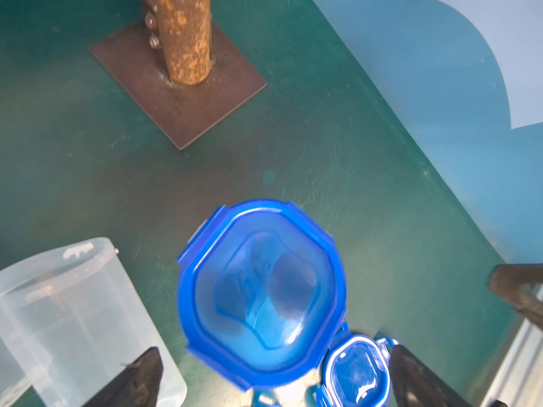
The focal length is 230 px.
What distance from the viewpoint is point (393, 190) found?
322 mm

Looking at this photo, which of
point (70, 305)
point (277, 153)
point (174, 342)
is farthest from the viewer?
point (277, 153)

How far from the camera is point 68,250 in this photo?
0.15 m

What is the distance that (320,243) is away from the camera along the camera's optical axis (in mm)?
118

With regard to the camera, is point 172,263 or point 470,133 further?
point 470,133

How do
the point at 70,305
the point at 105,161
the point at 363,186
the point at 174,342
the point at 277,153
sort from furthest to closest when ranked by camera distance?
the point at 363,186 > the point at 277,153 > the point at 105,161 > the point at 174,342 > the point at 70,305

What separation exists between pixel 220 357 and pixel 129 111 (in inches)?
9.98

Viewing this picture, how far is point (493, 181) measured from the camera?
0.32 meters

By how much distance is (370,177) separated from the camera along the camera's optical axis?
316 millimetres

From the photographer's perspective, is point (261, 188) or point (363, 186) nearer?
point (261, 188)

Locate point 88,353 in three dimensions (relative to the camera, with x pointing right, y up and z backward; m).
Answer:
(-0.120, -0.092, -0.144)

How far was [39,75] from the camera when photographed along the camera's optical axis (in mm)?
238

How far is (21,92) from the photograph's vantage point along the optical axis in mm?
230

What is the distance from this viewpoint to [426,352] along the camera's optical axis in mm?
279

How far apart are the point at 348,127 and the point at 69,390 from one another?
0.37m

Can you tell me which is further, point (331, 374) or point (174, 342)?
point (331, 374)

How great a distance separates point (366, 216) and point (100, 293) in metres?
0.29

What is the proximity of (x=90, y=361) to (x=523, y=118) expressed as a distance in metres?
0.48

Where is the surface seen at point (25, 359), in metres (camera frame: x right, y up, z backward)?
(-0.146, -0.086, -0.131)

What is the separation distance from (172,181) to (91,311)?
13.2 cm

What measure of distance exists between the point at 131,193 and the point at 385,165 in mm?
321

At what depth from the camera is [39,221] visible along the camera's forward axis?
20.9cm

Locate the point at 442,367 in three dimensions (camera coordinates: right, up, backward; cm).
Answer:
(22.5, -20.1, -28.0)
